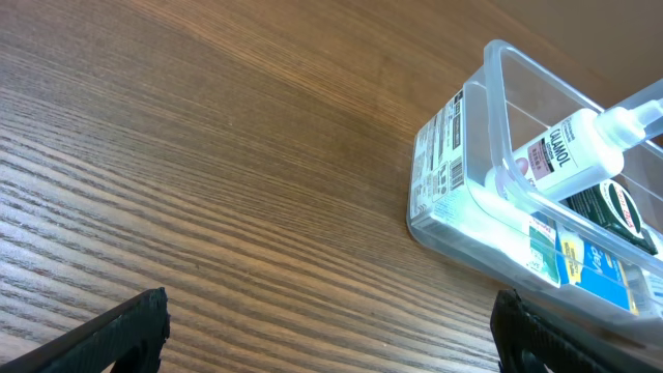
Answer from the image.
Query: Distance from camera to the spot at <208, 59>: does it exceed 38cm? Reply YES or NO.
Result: NO.
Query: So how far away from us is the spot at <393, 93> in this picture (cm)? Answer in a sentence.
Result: The spot at <393, 93> lies at roughly 31.7cm from the camera.
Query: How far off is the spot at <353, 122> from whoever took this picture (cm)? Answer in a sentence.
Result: Seen from the camera, the spot at <353, 122> lies at a depth of 27.6cm.
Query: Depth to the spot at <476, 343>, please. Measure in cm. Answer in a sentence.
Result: From the lens, the spot at <476, 343> is about 23.0cm away.
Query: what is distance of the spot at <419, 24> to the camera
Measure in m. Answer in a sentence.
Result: Measured from the camera, the spot at <419, 24> is 0.404m away.
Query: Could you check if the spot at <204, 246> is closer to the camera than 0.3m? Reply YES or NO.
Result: YES.
